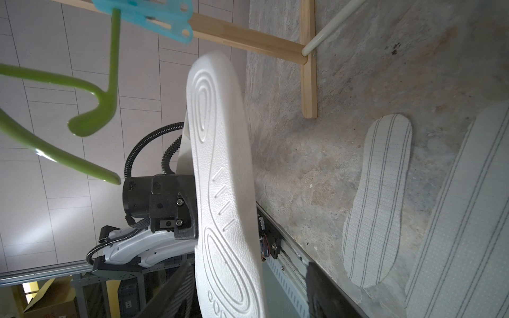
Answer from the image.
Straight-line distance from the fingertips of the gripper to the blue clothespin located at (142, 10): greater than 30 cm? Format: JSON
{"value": false}

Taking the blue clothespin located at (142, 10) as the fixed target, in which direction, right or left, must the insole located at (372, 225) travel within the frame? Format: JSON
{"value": "left"}

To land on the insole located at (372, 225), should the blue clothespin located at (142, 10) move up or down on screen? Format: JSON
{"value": "down"}

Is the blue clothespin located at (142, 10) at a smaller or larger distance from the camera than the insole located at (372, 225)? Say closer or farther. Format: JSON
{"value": "closer"}

